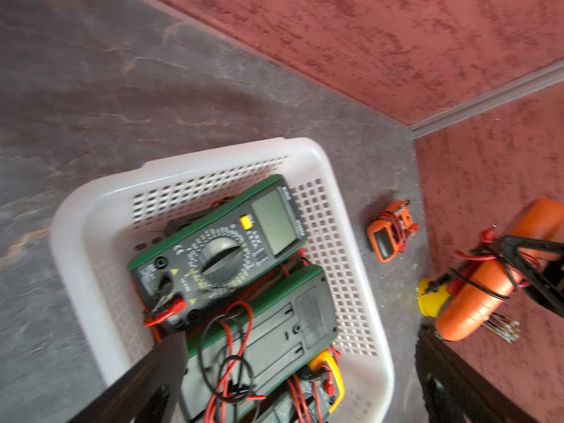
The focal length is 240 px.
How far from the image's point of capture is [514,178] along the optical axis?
0.564m

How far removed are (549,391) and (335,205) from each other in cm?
70.7

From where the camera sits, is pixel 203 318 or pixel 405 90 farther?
pixel 405 90

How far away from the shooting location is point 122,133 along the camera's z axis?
0.272 meters

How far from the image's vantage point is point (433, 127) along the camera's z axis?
0.708 meters

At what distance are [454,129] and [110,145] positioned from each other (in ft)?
2.713

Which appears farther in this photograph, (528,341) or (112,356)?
(528,341)

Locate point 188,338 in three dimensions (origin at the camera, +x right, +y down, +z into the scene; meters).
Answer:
(-0.078, 0.101, 0.208)

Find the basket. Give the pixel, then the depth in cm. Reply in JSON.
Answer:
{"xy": [84, 209], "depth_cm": 16.0}

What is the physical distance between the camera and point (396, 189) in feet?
1.988

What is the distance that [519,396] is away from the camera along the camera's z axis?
21.57 inches

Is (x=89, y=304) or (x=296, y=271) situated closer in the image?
(x=89, y=304)

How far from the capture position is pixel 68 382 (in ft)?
0.728

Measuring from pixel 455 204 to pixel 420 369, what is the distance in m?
0.749

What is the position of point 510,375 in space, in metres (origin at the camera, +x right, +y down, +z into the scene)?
(0.579, 0.389, 0.560)

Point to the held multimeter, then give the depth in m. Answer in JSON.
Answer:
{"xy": [483, 296], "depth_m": 0.242}

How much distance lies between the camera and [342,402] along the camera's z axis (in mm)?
323

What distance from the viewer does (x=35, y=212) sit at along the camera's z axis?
226 millimetres

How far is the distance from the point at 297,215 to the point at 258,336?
126 millimetres
